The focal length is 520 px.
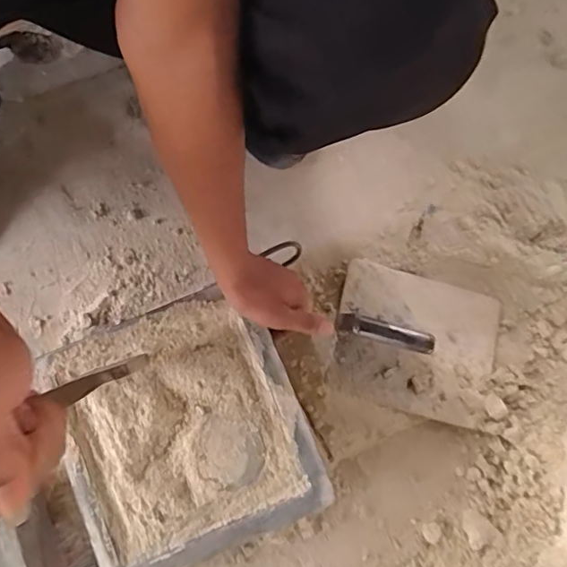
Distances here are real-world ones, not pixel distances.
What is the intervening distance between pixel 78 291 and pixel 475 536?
1.828ft

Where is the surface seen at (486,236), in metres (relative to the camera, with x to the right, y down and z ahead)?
(0.249, -0.067, 0.680)

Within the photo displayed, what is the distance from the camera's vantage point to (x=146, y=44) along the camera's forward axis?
0.958ft

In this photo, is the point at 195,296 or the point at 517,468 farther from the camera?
the point at 517,468

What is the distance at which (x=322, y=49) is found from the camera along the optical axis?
0.283 metres

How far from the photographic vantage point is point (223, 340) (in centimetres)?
54.4

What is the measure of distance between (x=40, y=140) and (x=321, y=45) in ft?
1.659

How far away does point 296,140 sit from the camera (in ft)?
1.053

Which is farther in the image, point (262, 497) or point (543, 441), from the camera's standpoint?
point (543, 441)

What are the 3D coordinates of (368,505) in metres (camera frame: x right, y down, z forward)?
(0.095, 0.258, 0.676)

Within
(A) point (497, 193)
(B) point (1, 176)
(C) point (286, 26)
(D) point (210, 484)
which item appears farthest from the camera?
(A) point (497, 193)

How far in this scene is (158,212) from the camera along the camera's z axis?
659 millimetres

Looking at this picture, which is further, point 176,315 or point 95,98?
point 95,98

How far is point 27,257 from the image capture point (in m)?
0.635

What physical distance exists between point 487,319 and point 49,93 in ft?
2.132

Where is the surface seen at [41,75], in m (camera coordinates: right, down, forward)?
(-0.307, -0.264, 0.594)

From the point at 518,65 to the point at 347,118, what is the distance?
54.9 centimetres

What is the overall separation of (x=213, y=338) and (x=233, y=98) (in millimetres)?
279

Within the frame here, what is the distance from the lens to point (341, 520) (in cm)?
66.8

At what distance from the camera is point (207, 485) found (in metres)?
0.529

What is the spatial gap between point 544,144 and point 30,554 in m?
0.789

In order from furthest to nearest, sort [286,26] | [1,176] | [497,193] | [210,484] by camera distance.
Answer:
[497,193], [1,176], [210,484], [286,26]

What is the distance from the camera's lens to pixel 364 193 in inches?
26.91
